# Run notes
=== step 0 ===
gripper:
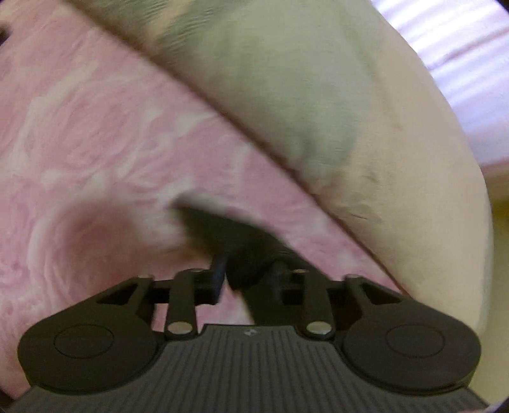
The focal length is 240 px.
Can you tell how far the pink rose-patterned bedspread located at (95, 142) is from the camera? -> approximately 20.9 cm
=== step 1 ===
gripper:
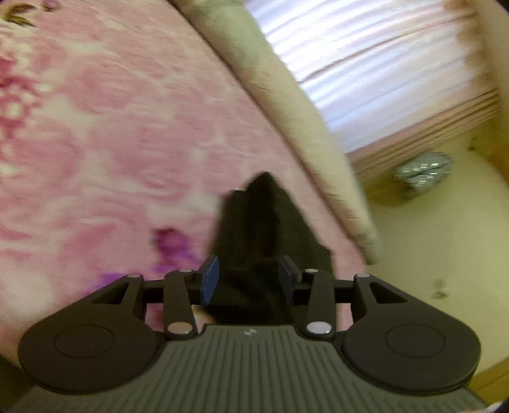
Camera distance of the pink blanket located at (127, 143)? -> approximately 22.0 cm
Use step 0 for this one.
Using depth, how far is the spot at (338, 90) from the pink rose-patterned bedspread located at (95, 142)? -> approximately 28.2 cm
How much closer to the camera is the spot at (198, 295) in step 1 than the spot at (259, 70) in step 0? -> 12.7 cm
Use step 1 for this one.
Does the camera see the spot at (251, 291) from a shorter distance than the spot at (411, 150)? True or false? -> true
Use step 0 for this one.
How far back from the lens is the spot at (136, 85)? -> approximately 23.7 cm
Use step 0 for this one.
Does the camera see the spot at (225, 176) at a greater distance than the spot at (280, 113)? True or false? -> true
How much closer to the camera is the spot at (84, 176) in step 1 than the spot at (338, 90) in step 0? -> 8.2 cm
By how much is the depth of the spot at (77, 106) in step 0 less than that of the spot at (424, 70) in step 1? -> 118.5 cm
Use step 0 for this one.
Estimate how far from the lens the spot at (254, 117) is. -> approximately 24.2 cm
